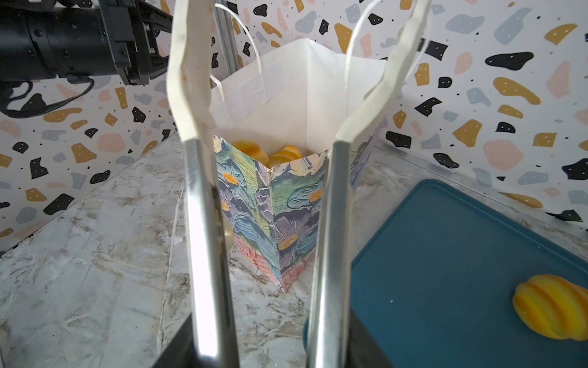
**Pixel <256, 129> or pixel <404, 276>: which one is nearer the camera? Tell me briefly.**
Pixel <256, 129>, I think.

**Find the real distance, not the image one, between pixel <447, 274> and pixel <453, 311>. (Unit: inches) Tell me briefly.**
They're about 1.9 inches apart.

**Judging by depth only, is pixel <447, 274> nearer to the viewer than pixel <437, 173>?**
yes

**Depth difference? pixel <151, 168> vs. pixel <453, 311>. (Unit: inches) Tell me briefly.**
7.2 inches behind.

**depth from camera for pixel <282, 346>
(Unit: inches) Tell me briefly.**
Roughly 13.6 inches from the viewpoint.

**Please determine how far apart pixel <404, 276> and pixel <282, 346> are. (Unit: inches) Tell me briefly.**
They're about 8.1 inches apart.

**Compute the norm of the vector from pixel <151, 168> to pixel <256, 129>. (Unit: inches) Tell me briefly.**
About 14.3 inches.

